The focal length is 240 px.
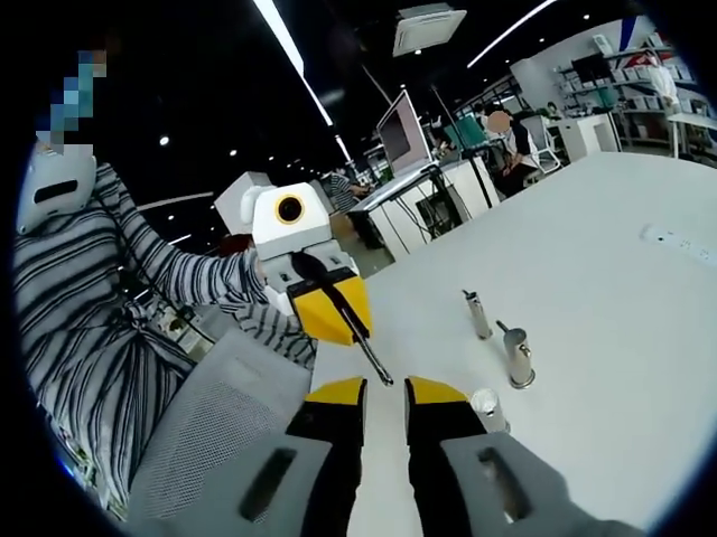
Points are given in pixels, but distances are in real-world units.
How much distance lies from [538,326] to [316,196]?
27.5cm

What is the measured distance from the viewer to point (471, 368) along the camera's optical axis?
0.743 ft

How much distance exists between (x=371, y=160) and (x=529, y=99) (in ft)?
13.721

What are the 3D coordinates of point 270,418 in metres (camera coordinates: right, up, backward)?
(-0.140, -0.200, -0.260)

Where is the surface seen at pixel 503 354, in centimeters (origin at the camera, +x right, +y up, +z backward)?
(14.1, -8.6, -21.7)

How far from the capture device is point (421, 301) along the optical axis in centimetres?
39.7

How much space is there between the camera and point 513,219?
463 mm

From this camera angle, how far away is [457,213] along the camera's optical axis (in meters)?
0.856

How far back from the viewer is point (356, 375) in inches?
12.37

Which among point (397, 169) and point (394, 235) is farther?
point (394, 235)

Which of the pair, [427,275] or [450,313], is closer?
[450,313]

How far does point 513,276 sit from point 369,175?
4757mm

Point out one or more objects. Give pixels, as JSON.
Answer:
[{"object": "cotter", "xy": [365, 341]}]

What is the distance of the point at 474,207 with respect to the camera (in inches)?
78.75

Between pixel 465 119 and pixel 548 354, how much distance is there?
6.115 ft

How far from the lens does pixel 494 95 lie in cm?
373.7

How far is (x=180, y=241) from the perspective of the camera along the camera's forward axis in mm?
3748

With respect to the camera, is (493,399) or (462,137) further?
(462,137)
